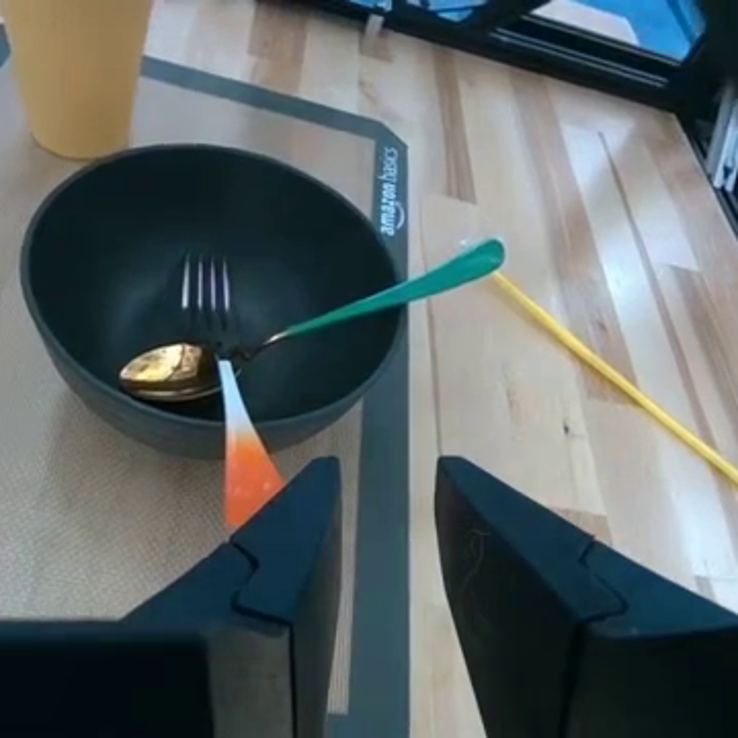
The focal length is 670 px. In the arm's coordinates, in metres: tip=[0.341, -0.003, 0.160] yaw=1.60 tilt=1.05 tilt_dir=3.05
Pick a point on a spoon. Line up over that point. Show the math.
Spoon: pixel (382, 300)
Where the gripper would land: (262, 726)
Gap right in the image: about 0.030 m
Gap up in the image: about 0.146 m
Image right, in the arm's axes = (cos(yaw), sin(yaw)) = (cos(1.60), sin(1.60)) = (-0.029, 1.000)
Image up, in the arm's axes = (-sin(yaw), cos(yaw)) = (-1.000, -0.029)
Move = gap right * image right + gap up * image up = 0.030 * (-0.029, 1.000) + 0.146 * (-1.000, -0.029) = (-0.147, 0.026) m
Goal = tip + move = (0.341, -0.003) + (-0.147, 0.026) = (0.194, 0.023) m
Distance to move = sqrt((-0.147)^2 + 0.026^2) = 0.149 m
Already lined up (within 0.02 m)? 0.149 >= 0.02, so no
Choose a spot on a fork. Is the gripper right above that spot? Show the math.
Fork: pixel (210, 308)
Where the gripper would land: (262, 726)
Gap right in the image: about -0.042 m
Gap up in the image: about 0.174 m
Image right, in the arm's axes = (cos(yaw), sin(yaw)) = (cos(1.60), sin(1.60)) = (-0.029, 1.000)
Image up, in the arm's axes = (-sin(yaw), cos(yaw)) = (-1.000, -0.029)
Move = gap right * image right + gap up * image up = -0.042 * (-0.029, 1.000) + 0.174 * (-1.000, -0.029) = (-0.173, -0.047) m
Goal = tip + move = (0.341, -0.003) + (-0.173, -0.047) = (0.168, -0.050) m
Distance to move = sqrt((-0.173)^2 + (-0.047)^2) = 0.179 m
Lined up (within 0.02 m)? 0.179 >= 0.02, so no
